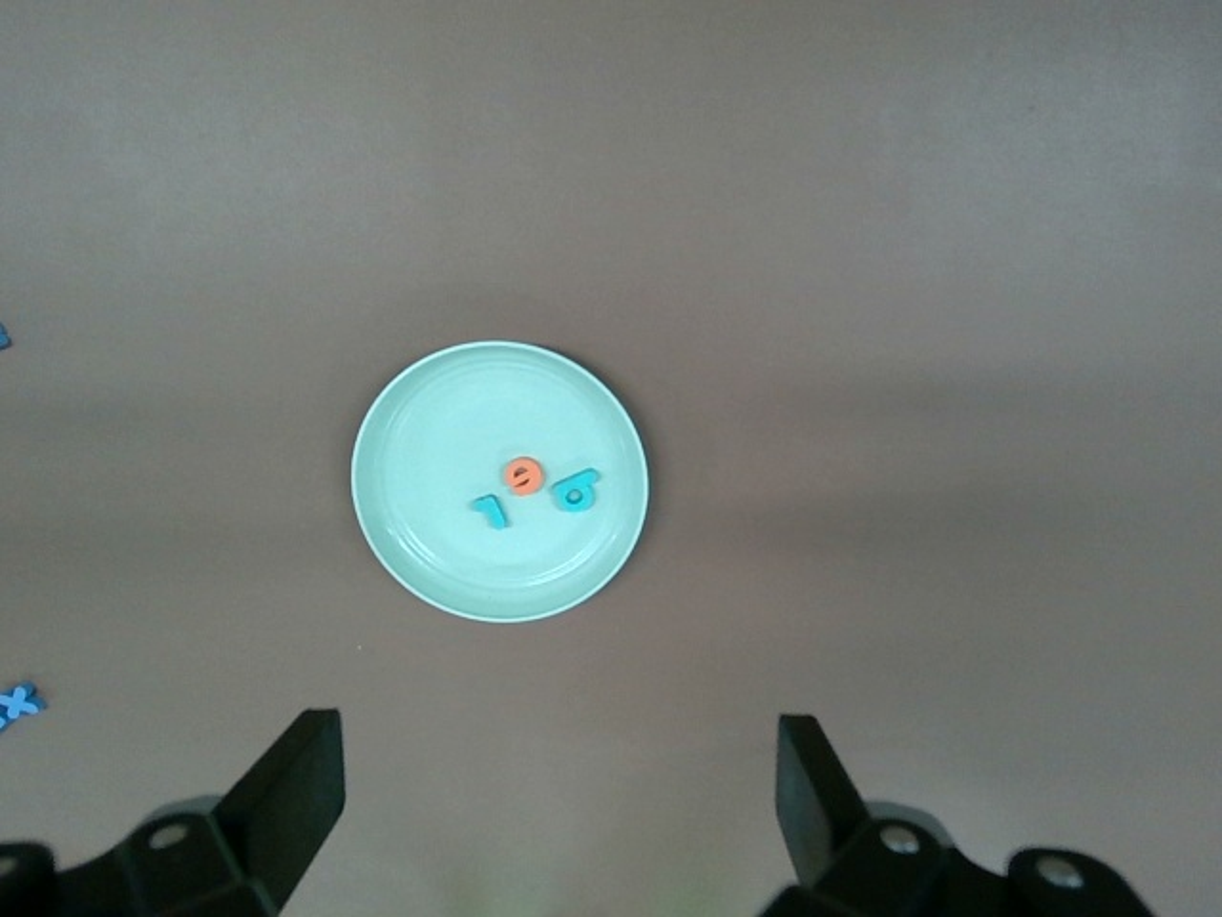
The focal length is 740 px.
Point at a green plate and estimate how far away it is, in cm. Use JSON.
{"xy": [411, 535], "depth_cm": 52.3}
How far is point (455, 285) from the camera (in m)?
0.485
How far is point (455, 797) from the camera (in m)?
0.601
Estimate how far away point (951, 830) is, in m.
0.616
